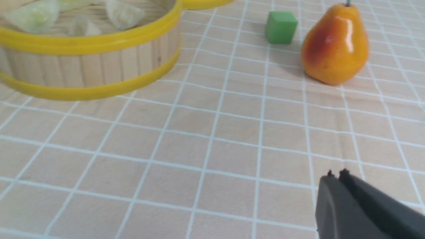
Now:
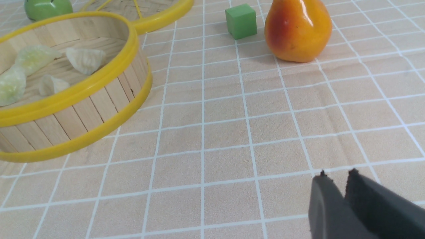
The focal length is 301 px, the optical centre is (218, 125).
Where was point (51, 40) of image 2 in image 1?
out of view
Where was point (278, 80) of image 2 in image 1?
[300, 93]
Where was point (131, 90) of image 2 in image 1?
[159, 58]
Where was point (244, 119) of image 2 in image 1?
[259, 120]
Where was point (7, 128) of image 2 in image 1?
[28, 55]
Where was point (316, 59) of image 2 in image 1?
[341, 86]
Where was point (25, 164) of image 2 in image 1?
[31, 97]
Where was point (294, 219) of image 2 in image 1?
[285, 227]
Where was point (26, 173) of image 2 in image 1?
[29, 106]
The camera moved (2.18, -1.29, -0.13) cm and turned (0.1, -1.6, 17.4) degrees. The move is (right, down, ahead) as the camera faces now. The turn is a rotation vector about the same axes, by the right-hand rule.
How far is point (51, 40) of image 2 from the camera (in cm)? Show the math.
In image 1: out of view, so can't triangulate
Depth: about 46.5 cm
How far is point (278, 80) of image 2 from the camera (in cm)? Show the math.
In image 1: (300, 93)
Lens distortion: small
Corrected for the turn = (300, 93) rotated by (-0.1, 1.6, -17.4) degrees = (296, 69)
Disparity in x = 296 - 278 = 18 px
Pixels from centre = 296 - 218 = 78 px
Depth = (focal length * move right - pixels from centre * move ahead) / disparity = (301 * 2.18 - 78 * (-0.13)) / 18 = (656.18 - (-10.14)) / 18 = 666.32 / 18 = 37.0 cm
